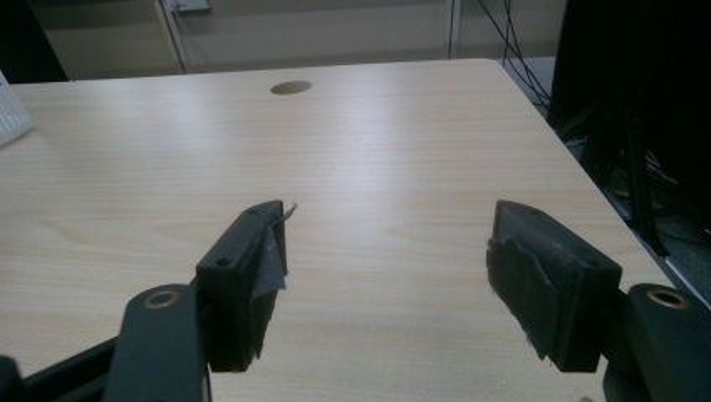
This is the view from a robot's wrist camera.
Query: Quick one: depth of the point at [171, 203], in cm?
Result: 25.2
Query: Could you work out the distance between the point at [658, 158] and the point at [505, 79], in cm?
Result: 102.4
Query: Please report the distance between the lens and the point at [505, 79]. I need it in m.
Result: 0.405
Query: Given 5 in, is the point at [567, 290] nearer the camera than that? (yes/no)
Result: Yes.
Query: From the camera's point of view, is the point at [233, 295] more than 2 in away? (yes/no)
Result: Yes.
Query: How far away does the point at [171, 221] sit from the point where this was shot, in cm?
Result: 23.4
